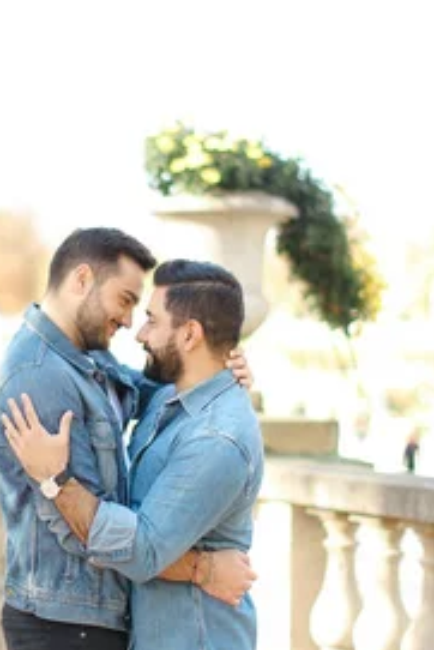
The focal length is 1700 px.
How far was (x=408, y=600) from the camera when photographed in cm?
1199

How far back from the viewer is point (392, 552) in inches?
221

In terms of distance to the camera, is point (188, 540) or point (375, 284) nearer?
point (188, 540)

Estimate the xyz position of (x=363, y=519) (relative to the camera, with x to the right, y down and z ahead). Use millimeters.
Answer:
(493, 657, 5764)

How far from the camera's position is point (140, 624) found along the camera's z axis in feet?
11.4

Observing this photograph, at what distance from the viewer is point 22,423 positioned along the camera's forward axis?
11.1 feet

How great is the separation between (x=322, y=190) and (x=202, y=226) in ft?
3.03

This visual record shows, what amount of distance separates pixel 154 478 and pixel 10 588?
407 mm

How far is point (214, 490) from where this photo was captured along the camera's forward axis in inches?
132

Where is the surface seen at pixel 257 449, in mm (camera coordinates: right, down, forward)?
(83, 255, 3480)

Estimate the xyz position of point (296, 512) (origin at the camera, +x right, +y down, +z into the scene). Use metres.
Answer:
(0.28, 0.67, 6.06)

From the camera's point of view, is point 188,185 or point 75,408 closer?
point 75,408

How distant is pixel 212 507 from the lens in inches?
132

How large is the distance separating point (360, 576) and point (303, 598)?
25 centimetres

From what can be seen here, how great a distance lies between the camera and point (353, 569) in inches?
233

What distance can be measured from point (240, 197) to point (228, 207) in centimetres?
7

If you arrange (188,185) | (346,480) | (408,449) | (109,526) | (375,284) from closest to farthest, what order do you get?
(109,526) < (346,480) < (188,185) < (375,284) < (408,449)

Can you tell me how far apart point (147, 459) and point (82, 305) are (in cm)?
35

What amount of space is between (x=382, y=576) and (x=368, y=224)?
4687mm

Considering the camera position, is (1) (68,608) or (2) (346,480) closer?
(1) (68,608)

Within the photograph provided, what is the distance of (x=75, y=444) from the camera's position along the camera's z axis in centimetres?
347

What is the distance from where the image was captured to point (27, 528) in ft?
11.6

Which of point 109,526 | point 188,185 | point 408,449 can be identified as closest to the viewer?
point 109,526
